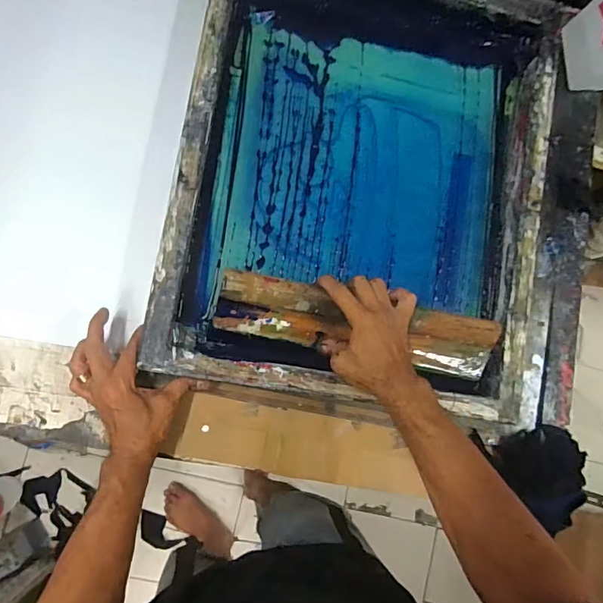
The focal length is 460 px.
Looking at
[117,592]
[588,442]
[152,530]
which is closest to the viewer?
[117,592]

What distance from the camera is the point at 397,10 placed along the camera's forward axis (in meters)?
0.606

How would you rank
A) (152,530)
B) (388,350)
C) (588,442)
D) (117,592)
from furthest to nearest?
(588,442), (152,530), (388,350), (117,592)

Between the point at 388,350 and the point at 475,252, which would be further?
the point at 475,252

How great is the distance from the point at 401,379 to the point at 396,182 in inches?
10.68

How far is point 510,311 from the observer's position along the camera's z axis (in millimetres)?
579

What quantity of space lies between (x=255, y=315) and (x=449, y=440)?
0.242m

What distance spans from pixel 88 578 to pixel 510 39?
0.782 m

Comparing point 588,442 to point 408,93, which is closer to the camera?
point 408,93

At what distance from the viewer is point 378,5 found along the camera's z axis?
0.600m

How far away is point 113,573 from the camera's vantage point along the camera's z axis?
1.271 feet

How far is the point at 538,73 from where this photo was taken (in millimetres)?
616

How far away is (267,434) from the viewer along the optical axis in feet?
1.776

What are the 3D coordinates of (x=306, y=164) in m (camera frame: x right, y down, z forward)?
(0.005, -0.172, 0.585)

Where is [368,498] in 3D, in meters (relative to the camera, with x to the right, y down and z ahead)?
(0.196, 0.588, 1.347)

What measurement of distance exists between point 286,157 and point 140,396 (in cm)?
33.8

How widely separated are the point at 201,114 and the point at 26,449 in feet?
3.478

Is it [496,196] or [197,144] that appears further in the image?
[496,196]

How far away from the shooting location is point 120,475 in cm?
44.0

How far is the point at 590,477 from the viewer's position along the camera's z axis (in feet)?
5.040

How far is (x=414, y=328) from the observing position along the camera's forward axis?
0.547 meters

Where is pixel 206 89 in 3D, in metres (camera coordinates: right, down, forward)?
(-0.111, -0.245, 0.531)

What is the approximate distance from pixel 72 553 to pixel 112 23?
59.1 centimetres
